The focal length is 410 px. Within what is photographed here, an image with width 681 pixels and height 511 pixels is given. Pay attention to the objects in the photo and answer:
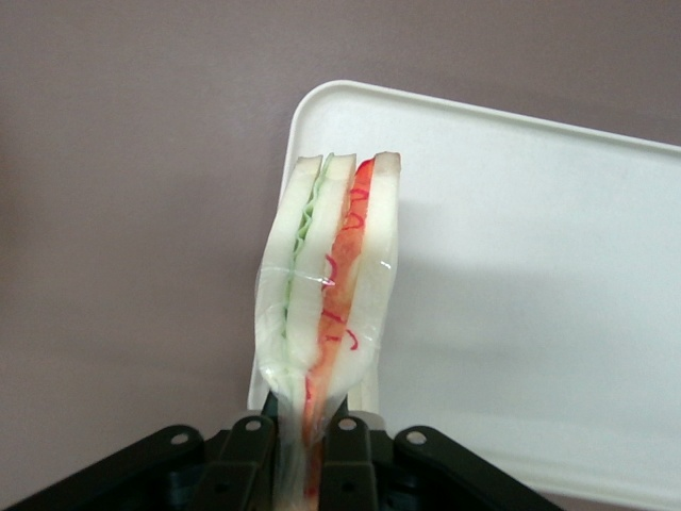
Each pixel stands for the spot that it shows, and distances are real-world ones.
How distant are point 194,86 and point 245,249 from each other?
117mm

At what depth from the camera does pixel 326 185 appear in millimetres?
193

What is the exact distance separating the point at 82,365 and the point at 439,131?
322mm

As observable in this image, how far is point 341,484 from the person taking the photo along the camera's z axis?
8.6 cm

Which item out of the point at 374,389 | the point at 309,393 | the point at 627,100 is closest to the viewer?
the point at 309,393

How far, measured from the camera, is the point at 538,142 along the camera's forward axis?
0.926 feet

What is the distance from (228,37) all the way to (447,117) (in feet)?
0.516

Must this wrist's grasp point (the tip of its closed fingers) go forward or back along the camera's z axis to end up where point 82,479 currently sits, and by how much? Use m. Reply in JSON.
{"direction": "back", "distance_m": 0.069}

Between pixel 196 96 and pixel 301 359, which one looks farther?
pixel 196 96

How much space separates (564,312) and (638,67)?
17.3cm

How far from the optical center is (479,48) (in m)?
0.273

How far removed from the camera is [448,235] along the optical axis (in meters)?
0.294

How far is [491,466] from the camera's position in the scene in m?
0.098

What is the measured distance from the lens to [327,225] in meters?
0.178

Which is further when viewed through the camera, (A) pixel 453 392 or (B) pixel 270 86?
(A) pixel 453 392

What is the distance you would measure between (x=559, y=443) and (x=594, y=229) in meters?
0.169

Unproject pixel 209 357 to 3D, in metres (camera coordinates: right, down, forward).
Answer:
(-0.103, 0.074, 0.317)

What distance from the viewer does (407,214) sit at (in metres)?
0.291

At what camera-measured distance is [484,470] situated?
9.7 cm

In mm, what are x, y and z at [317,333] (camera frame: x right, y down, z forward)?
(-10, 27, 153)

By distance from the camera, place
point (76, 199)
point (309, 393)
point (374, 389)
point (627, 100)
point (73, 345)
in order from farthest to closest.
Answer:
point (73, 345), point (76, 199), point (627, 100), point (374, 389), point (309, 393)

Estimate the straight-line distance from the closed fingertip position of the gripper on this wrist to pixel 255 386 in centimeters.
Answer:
15.9

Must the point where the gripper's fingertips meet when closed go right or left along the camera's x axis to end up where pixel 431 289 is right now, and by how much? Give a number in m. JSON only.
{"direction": "right", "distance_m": 0.076}

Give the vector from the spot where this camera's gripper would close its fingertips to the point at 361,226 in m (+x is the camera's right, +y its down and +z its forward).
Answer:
(0.020, -0.067, 0.016)

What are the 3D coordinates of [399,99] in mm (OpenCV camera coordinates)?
(38, -108, 276)

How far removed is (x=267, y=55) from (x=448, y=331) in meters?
0.232
